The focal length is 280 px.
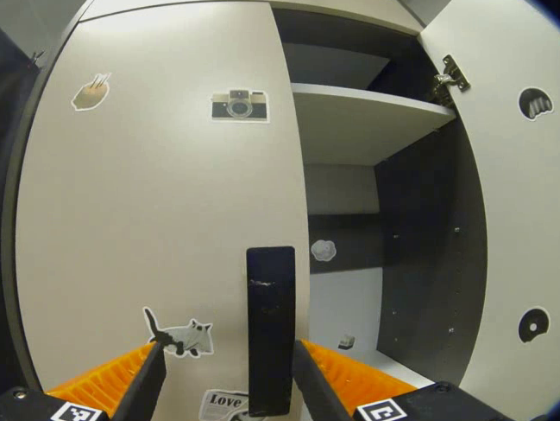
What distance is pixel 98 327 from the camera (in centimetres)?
15.8

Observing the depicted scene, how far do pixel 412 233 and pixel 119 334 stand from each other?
440 mm

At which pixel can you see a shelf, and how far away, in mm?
(365, 119), 329 mm

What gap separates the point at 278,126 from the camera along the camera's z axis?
210 millimetres

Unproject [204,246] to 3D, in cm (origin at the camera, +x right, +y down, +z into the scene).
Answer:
(-5.1, 2.8, 18.4)

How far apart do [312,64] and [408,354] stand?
23.36 inches

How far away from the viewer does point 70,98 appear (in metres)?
0.181

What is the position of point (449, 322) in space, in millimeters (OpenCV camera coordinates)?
(252, 170, 313)

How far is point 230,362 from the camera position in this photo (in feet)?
0.570

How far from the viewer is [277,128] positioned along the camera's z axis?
210mm

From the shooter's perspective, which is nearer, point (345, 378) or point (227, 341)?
point (345, 378)

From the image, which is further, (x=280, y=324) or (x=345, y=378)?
(x=280, y=324)

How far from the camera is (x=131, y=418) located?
0.063m

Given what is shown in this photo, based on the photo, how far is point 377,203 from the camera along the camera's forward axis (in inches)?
21.18

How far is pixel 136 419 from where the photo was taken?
6.7cm

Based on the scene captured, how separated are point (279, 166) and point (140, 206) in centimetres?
10.6

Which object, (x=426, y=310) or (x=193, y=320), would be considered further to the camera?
(x=426, y=310)

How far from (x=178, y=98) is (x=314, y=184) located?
35.2cm
